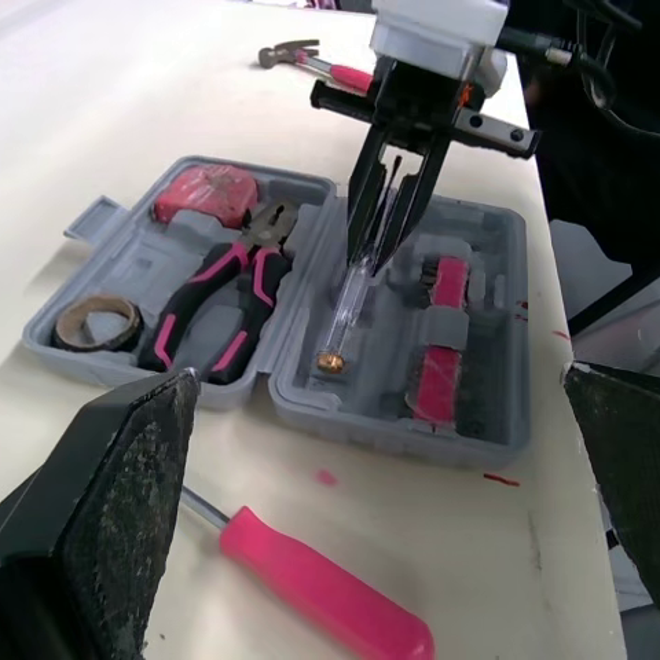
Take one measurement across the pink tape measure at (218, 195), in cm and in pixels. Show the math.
True span ≈ 6.2 cm
Endpoints: (163, 191), (257, 198)
Span in the image = sqrt((257 - 163)^2 + (198 - 191)^2) = 94 px
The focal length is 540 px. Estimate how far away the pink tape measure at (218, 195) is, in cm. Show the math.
Distance = focal length * true span / span in the image = 540 * 6.2 / 94 = 35.6 cm
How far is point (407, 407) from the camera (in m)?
0.250
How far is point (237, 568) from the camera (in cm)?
20.3
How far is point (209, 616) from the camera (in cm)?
19.1
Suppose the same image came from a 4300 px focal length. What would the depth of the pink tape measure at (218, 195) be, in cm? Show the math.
Distance = focal length * true span / span in the image = 4300 * 6.2 / 94 = 283.6 cm
